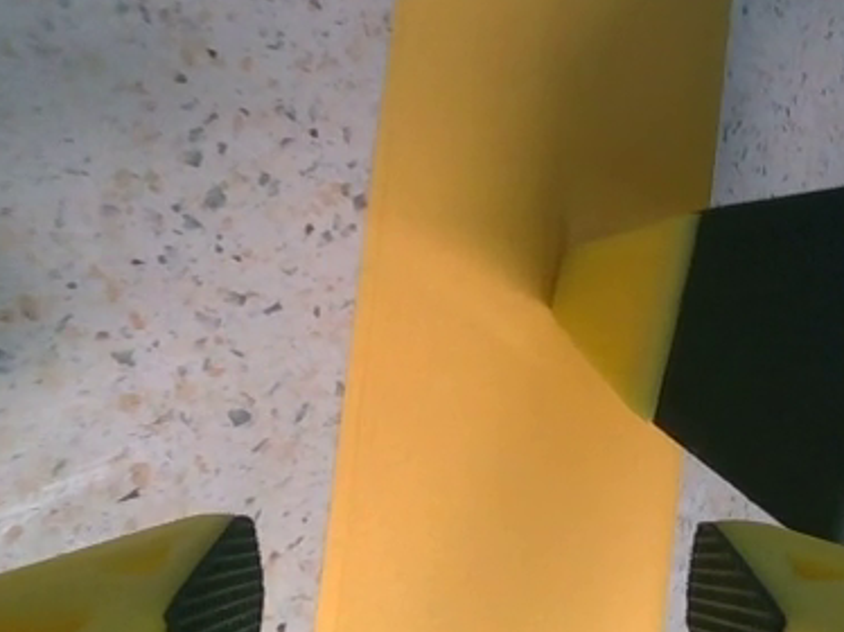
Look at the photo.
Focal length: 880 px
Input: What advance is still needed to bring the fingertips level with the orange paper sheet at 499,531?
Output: 7.8 cm
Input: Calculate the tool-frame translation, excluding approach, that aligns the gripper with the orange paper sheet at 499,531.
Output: right 0.6 cm and down 7.6 cm
